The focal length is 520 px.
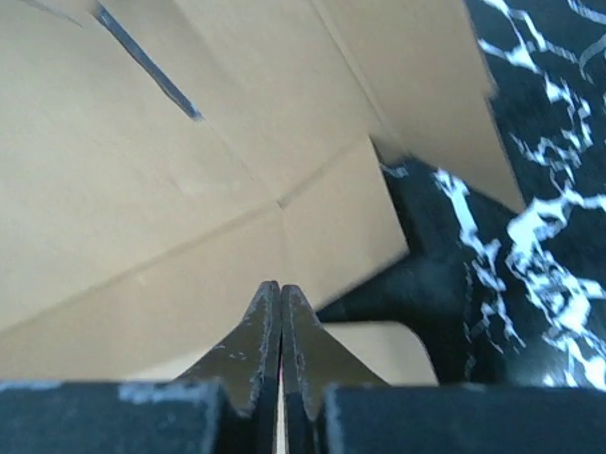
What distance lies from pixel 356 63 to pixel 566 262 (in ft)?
0.365

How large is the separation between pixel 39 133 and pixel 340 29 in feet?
0.400

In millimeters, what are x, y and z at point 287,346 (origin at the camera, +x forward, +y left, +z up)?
(99, 3, -23)

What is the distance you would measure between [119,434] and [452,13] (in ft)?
0.427

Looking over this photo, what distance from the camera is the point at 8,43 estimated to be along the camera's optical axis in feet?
0.564

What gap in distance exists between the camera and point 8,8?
163 mm

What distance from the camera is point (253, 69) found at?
0.629 ft

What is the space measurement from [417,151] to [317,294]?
0.075m

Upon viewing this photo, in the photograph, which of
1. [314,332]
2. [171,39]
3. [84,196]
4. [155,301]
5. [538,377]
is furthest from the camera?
[155,301]

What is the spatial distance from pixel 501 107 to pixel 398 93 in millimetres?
57

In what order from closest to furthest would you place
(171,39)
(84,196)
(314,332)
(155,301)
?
1. (314,332)
2. (171,39)
3. (84,196)
4. (155,301)

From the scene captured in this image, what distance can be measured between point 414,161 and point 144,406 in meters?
0.211

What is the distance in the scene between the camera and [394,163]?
0.236 m

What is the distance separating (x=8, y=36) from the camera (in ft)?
0.559

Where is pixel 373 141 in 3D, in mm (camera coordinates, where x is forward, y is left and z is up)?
(224, -30, 36)

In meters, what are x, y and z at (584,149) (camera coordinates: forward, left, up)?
(0.207, -0.110, 0.030)

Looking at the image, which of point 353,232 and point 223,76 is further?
point 353,232

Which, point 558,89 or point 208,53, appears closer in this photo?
point 208,53

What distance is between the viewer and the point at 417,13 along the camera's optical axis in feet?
0.469

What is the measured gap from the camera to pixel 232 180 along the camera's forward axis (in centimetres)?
22.7

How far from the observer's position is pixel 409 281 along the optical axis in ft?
0.736

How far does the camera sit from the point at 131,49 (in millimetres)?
179
